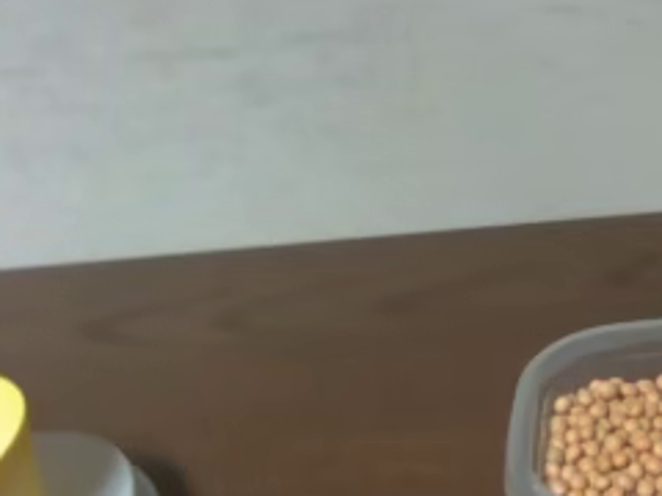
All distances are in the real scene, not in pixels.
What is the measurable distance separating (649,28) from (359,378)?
279 mm

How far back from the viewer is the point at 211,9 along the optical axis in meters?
0.610

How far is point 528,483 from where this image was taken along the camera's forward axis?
10.36 inches

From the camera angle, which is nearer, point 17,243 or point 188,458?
point 188,458

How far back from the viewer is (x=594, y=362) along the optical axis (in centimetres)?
32.2

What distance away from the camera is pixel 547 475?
273 millimetres

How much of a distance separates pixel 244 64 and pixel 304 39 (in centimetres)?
4.5

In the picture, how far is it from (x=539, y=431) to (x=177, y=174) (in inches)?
16.92

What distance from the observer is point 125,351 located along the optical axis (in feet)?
1.862

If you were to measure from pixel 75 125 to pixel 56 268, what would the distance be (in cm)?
11.2

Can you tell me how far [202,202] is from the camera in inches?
26.49

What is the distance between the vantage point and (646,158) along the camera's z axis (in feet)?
1.870

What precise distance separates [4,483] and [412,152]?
36.1 cm

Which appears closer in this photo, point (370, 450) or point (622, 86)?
point (370, 450)

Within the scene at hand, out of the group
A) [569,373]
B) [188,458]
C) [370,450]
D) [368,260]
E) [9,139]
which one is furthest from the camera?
[9,139]

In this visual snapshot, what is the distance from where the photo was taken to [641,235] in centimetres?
55.4

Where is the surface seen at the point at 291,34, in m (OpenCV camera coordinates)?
(-0.021, -0.134, 0.602)

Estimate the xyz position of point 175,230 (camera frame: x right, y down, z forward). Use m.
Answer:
(-0.107, -0.011, 0.690)

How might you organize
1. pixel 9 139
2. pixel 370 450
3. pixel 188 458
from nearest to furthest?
1. pixel 370 450
2. pixel 188 458
3. pixel 9 139

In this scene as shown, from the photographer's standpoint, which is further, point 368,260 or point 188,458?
point 368,260

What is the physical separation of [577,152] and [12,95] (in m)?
0.383

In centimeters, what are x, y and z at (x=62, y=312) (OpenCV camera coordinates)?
(-17.1, 4.5, 64.0)

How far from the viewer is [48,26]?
64.6 centimetres
